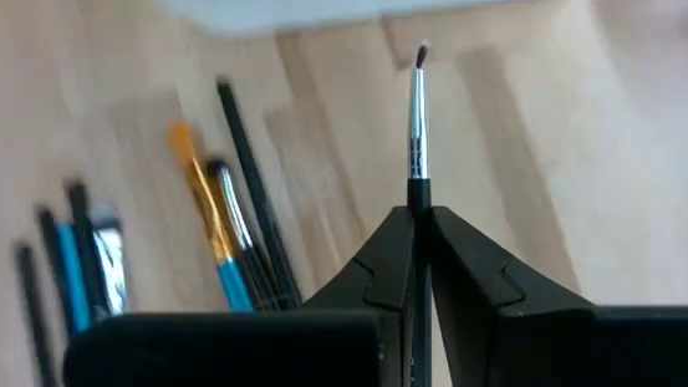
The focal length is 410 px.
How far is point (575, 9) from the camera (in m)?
0.170
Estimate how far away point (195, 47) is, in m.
0.163
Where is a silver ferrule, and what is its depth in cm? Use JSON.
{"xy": [224, 177], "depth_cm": 15.8}
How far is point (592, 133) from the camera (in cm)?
16.5
